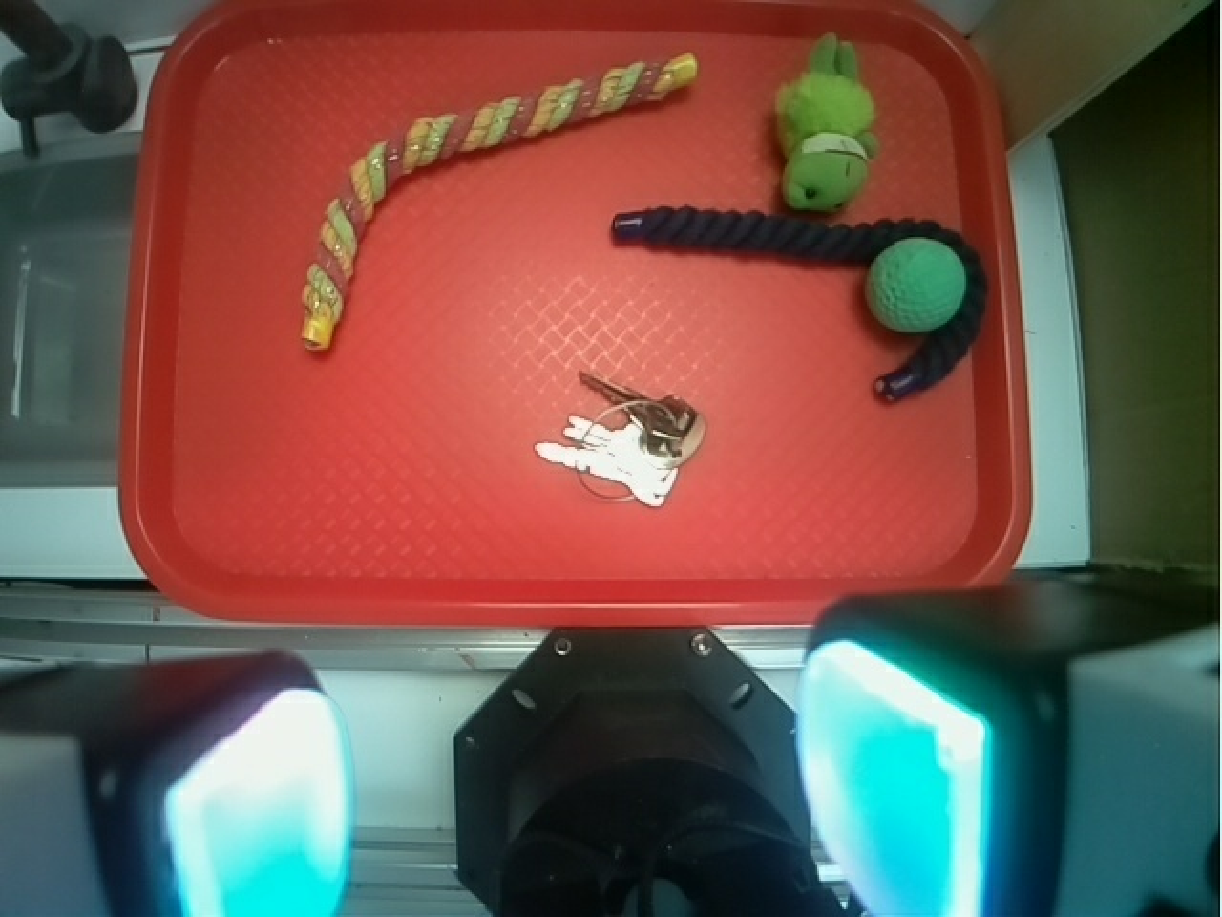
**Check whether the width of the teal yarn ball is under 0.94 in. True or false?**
False

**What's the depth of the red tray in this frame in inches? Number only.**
11.1

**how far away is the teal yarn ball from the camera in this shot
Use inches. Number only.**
10.3

